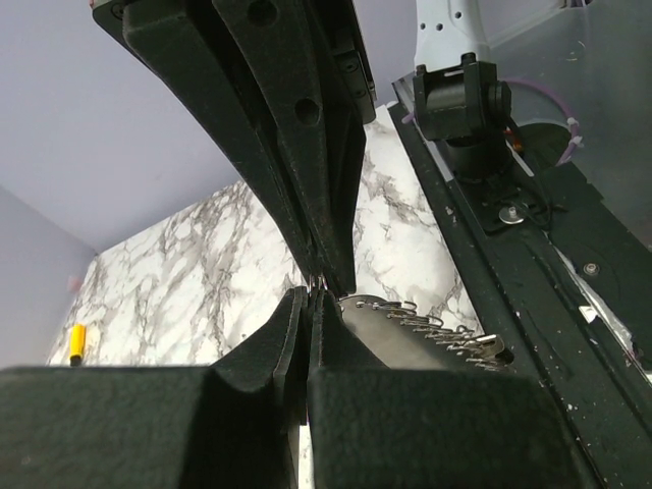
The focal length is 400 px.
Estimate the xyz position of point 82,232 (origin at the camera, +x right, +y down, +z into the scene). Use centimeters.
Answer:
(-54.4, -3.7, 87.1)

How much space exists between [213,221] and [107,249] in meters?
0.348

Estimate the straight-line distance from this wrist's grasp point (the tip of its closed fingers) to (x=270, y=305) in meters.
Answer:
0.384

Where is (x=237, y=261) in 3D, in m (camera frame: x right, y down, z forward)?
(-0.141, 0.018, 0.617)

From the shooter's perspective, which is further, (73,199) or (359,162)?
(73,199)

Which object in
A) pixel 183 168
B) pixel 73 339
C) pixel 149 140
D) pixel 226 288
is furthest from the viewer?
pixel 183 168

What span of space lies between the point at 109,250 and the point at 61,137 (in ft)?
0.841

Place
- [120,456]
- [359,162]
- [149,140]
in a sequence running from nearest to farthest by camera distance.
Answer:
[120,456] < [359,162] < [149,140]

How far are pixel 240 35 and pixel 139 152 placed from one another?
0.736 m

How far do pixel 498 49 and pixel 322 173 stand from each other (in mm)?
634

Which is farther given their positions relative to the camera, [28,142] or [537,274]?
[28,142]

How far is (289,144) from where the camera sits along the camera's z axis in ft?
0.445

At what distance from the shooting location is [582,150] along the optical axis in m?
0.439

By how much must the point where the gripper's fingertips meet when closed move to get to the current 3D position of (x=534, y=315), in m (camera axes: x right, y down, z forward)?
(0.192, 0.041, 0.209)

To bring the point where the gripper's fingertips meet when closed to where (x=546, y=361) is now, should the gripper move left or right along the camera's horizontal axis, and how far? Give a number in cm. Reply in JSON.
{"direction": "right", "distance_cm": 18.8}

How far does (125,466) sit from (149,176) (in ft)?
2.789

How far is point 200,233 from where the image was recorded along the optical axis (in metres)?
0.723

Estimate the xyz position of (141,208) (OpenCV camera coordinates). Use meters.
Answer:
(-0.399, -0.087, 0.842)

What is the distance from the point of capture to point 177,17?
104 mm

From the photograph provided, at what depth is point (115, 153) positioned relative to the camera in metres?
0.748

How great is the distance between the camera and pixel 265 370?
0.253 ft

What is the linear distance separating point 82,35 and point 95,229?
0.411m

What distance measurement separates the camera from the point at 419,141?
59.0 cm

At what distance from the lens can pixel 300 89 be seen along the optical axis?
12.2 cm

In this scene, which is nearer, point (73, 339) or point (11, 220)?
point (73, 339)

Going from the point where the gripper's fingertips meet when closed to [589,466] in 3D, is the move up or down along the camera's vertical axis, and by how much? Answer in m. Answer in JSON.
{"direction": "down", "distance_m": 0.135}

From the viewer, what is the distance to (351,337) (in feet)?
0.317
